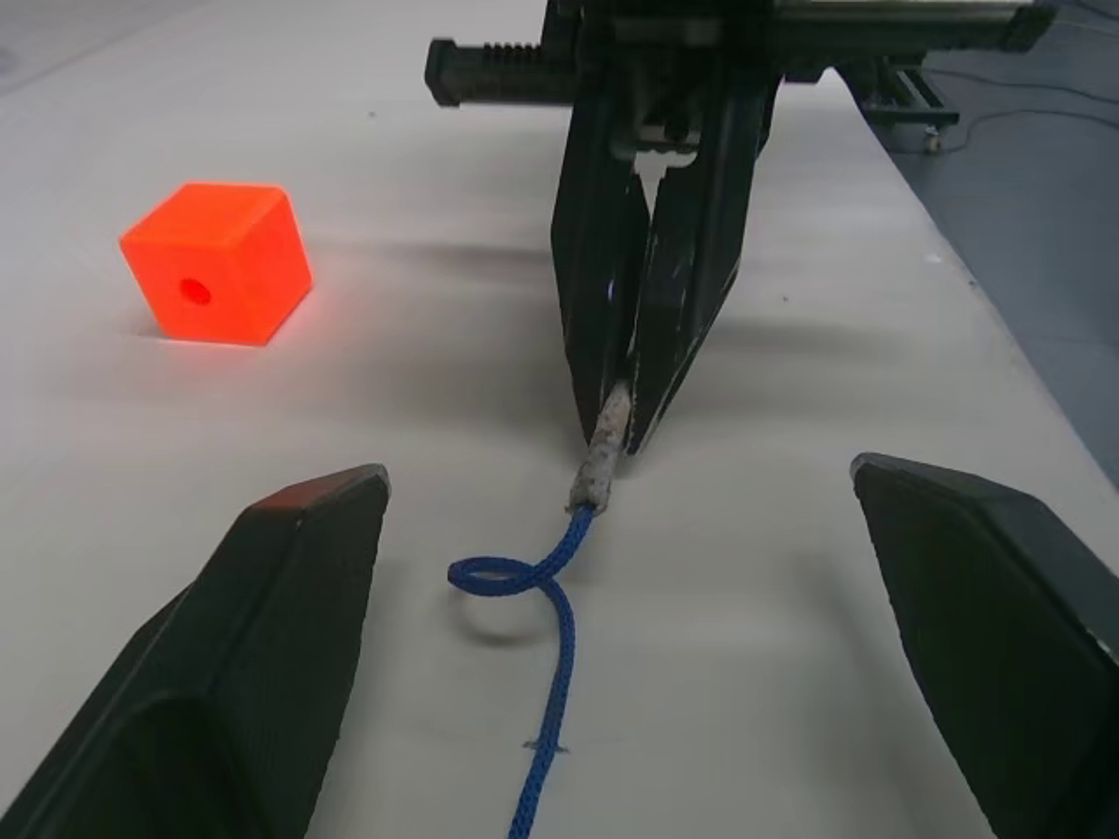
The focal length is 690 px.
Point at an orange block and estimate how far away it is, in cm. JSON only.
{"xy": [215, 257], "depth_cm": 15.3}
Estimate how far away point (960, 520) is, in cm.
7.4
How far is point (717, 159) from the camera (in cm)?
12.0
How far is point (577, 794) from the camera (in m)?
0.092
